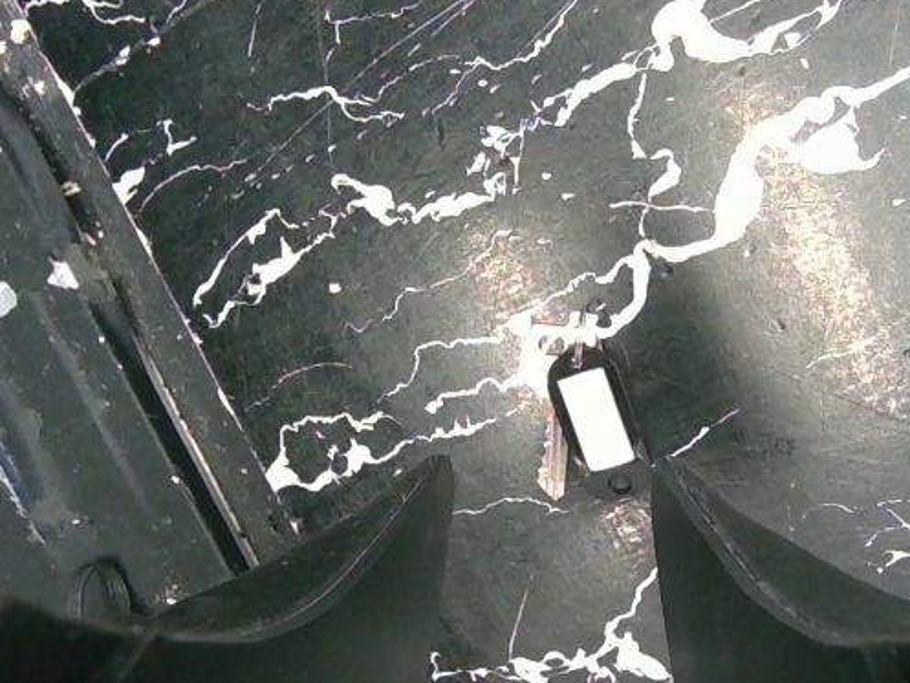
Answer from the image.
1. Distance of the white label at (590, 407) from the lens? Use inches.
8.3 inches.
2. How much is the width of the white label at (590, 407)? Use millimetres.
15 millimetres.
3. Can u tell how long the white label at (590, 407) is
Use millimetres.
30 millimetres.
